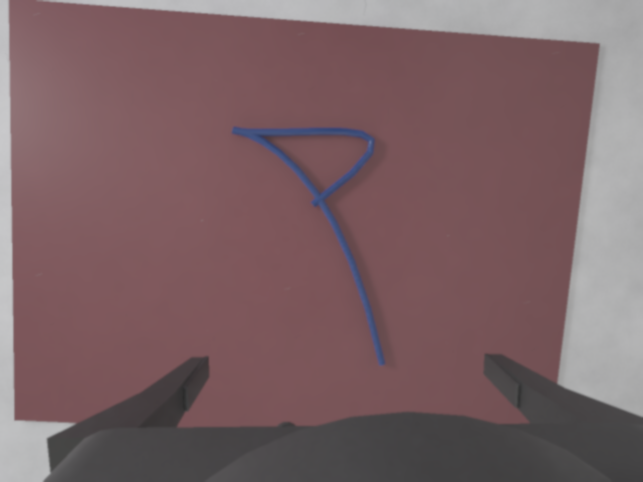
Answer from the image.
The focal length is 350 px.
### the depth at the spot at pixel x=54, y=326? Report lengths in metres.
0.263 metres.

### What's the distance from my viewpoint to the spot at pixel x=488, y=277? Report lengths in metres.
0.267 metres.

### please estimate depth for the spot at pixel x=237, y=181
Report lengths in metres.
0.257 metres.

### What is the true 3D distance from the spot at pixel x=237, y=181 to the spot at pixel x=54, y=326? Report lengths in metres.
0.176 metres.

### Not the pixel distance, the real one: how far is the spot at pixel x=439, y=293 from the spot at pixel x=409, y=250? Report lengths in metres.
0.041 metres.

